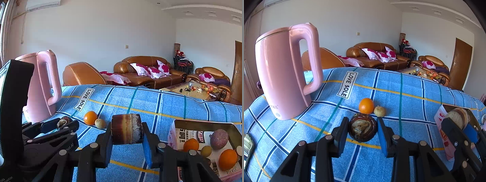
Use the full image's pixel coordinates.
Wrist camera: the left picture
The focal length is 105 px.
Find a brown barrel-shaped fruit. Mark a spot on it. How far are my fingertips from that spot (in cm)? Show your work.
Where the fingertips would meet: at (127, 126), depth: about 12.9 cm
Brown barrel-shaped fruit: at (126, 127), depth: about 10.2 cm
Forward = object depth - fingertip depth = 10.2 - 12.9 = -2.7 cm
Right of the fingertips: about -0.1 cm
Down from the fingertips: about -0.7 cm
Total distance = sqrt(forward^2 + right^2 + down^2) = sqrt((-2.7)^2 + (-0.1)^2 + (-0.7)^2) = 2.8 cm
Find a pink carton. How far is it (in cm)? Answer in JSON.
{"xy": [204, 122], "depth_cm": 20.0}
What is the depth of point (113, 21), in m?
2.070
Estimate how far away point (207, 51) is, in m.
2.795
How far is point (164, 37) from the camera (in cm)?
325.7
